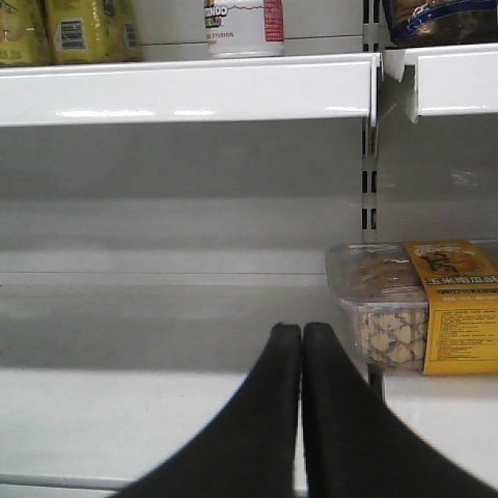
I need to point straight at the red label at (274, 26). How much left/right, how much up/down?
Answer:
0.014 metres to the left / 0.075 metres up.
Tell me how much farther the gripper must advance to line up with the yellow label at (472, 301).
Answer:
Approx. 0.292 metres.
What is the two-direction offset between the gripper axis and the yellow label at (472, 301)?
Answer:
0.152 metres to the right / 0.146 metres down.
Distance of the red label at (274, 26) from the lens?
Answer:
Approx. 0.339 metres.
